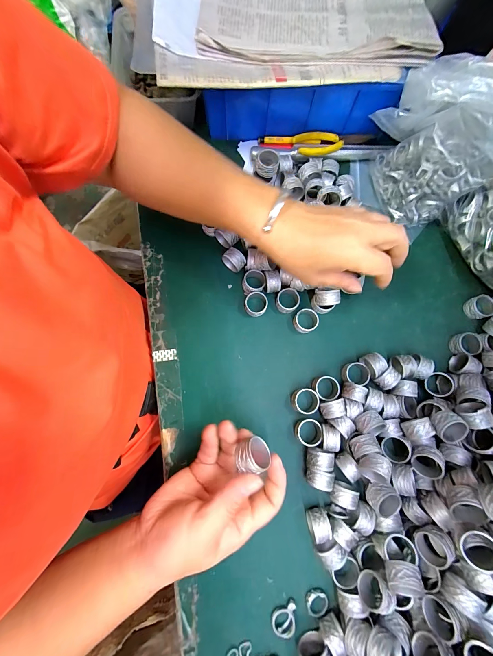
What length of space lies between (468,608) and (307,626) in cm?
14.4

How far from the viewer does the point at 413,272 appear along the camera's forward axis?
14.20 inches

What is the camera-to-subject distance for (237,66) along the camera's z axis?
0.967ft

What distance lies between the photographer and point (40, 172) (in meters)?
0.189

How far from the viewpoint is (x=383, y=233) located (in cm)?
22.3

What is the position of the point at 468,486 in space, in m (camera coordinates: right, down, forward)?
(0.198, 0.141, 0.239)

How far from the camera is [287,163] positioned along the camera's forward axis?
1.116ft

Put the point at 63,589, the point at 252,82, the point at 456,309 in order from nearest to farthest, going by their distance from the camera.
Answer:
the point at 63,589, the point at 252,82, the point at 456,309

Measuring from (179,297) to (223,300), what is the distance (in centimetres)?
5.6

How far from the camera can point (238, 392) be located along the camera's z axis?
311mm

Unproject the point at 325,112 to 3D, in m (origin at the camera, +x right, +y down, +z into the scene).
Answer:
(0.107, -0.292, 0.347)

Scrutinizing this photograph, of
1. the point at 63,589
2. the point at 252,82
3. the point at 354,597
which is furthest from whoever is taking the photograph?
the point at 252,82

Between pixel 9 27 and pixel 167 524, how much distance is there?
32.4 cm

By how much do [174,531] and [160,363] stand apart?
16.3cm

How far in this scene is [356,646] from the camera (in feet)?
0.755

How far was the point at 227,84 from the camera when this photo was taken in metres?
0.277

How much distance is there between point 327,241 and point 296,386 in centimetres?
16.9

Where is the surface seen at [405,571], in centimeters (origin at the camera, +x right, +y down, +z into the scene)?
(13.6, 20.7, 23.0)

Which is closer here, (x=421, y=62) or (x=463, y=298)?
(x=421, y=62)

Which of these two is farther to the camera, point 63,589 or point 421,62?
point 421,62

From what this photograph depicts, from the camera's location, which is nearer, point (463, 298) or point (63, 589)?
point (63, 589)

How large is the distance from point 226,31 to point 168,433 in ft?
1.520

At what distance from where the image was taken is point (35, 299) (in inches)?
5.99
